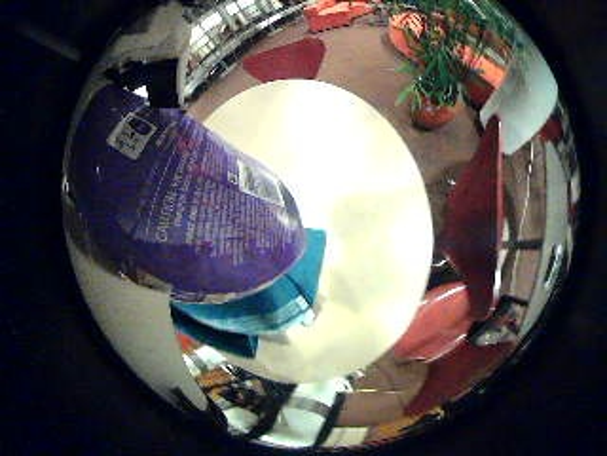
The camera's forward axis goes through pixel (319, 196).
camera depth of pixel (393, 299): 171 millimetres
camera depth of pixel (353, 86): 1282 millimetres
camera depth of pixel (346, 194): 235 millimetres
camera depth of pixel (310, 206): 248 millimetres
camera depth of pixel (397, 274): 181 millimetres
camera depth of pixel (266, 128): 332 millimetres
